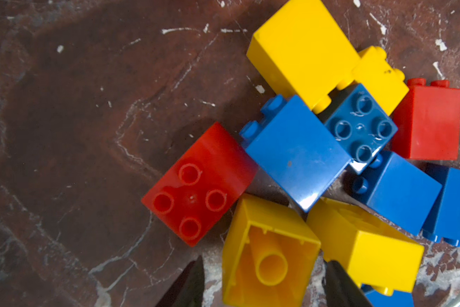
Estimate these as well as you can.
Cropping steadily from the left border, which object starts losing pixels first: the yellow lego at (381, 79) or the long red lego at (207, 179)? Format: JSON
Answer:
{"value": "the long red lego"}
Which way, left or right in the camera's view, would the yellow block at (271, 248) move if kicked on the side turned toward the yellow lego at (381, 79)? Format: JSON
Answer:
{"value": "left"}
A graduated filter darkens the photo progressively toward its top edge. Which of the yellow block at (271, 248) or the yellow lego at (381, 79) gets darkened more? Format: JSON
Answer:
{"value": "the yellow lego"}
